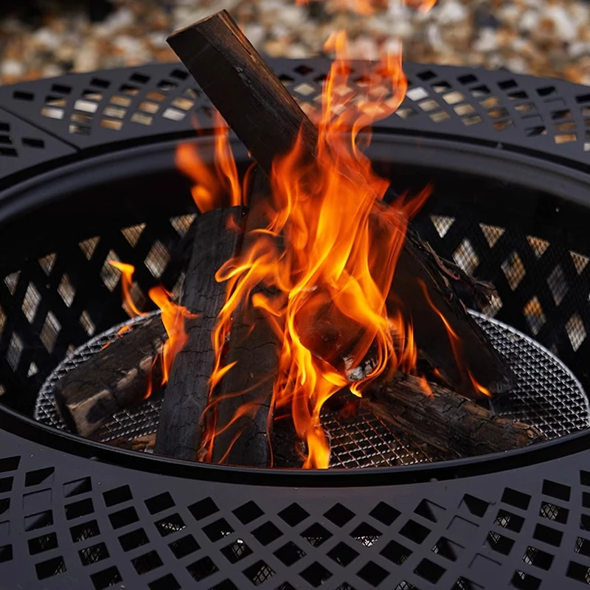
> In this photo, does the diamond-shaped cutout at (31, 302) lie less than 100 in from the point the shot was taken from?
A) Yes
B) No
A)
> How far is the surface at (8, 307) from me, looking through this camera?
A) 47.3 in
B) 72.0 in
A)
> How far does the burning firewood at (277, 138) lie from the point of view of this shot?
A) 43.6 in
B) 62.4 in
A)
